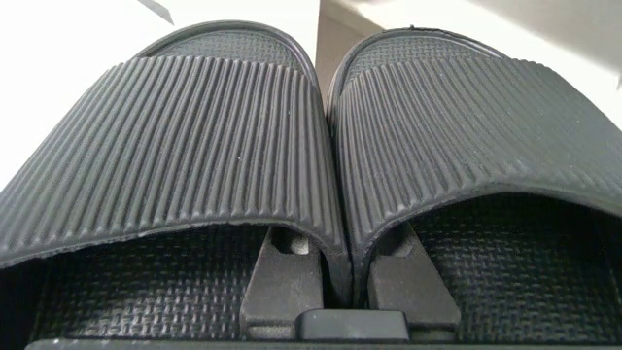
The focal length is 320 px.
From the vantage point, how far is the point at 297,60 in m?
0.15

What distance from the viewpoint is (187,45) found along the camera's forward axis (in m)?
0.15

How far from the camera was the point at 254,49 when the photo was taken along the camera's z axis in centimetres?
15.7

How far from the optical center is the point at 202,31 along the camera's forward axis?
0.525 feet

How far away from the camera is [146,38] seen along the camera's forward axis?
3.791 feet

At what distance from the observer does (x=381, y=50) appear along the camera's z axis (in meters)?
0.17

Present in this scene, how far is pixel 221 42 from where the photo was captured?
0.520 ft

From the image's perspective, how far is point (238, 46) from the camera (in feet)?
0.52

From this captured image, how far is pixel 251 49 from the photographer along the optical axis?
0.514 feet
